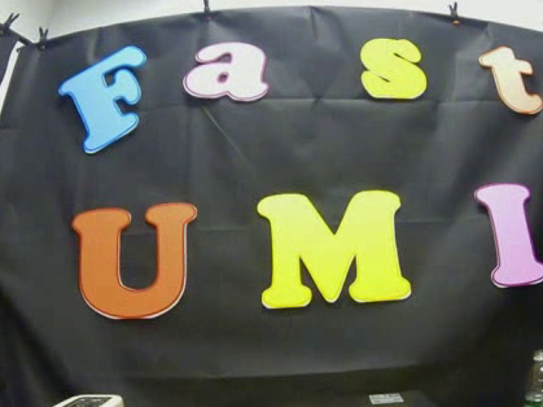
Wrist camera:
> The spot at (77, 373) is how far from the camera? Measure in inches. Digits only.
31.6
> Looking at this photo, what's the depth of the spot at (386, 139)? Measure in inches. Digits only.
38.5
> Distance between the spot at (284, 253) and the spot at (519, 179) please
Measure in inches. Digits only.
24.6
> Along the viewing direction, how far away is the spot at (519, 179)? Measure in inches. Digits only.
35.8
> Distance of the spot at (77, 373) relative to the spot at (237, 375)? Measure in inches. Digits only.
15.1
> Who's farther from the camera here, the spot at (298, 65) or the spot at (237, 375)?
spot at (298, 65)
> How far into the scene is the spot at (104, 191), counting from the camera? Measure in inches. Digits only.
37.5
